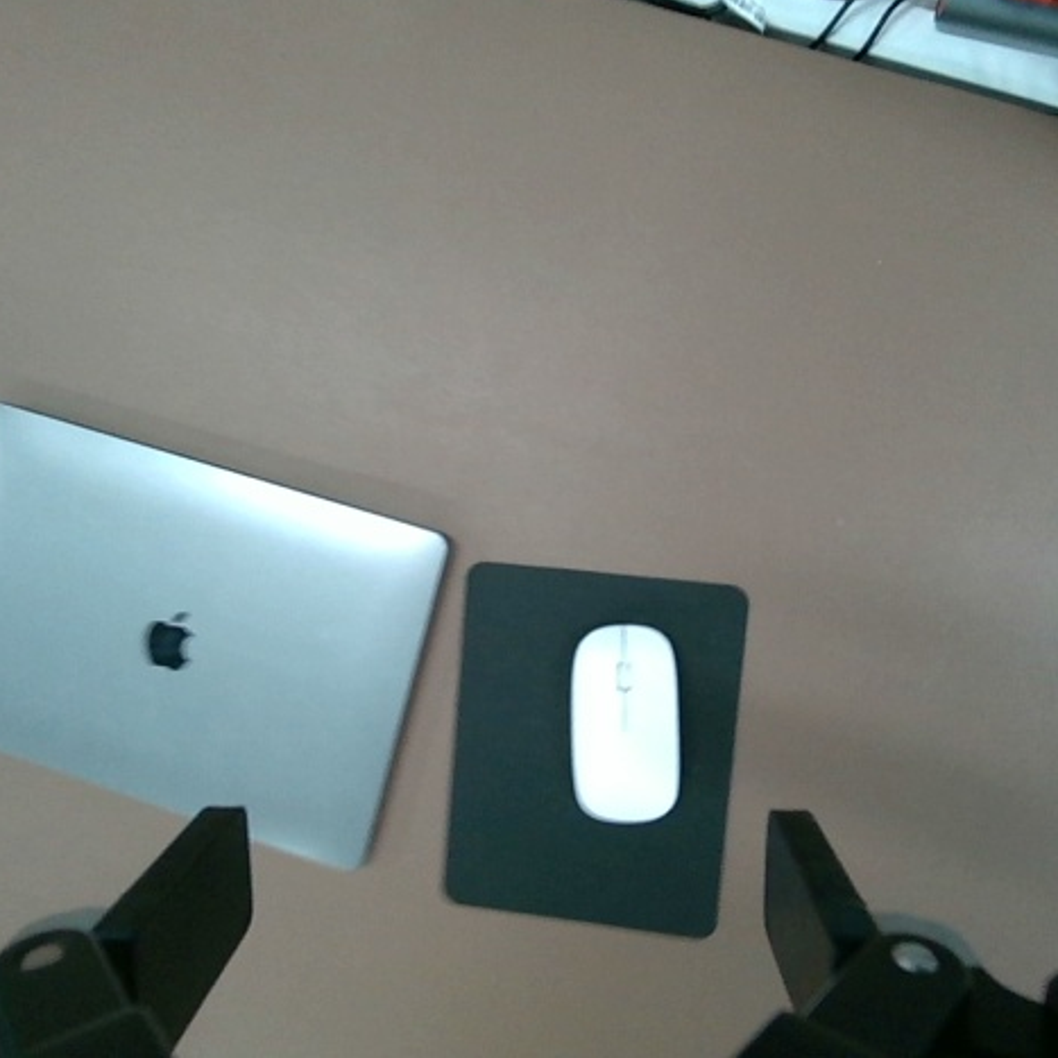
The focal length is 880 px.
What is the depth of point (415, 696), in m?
0.52
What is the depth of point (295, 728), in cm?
52.4
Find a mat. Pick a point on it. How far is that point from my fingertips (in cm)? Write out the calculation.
Where the fingertips would meet: pixel (507, 856), depth ≈ 16.4 cm
Mat: pixel (513, 812), depth ≈ 52.0 cm
Ahead = object depth − fingertip depth = 52.0 − 16.4 = 35.6 cm
Right of the fingertips ≈ -1.9 cm
Down from the fingertips ≈ 10.9 cm
Distance = √(ahead² + right² + down²) = √(35.6² + (-1.9)² + 10.9²) = 37.3 cm
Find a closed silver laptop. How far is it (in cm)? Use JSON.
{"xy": [184, 628], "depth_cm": 52.9}
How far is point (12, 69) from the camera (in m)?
0.54
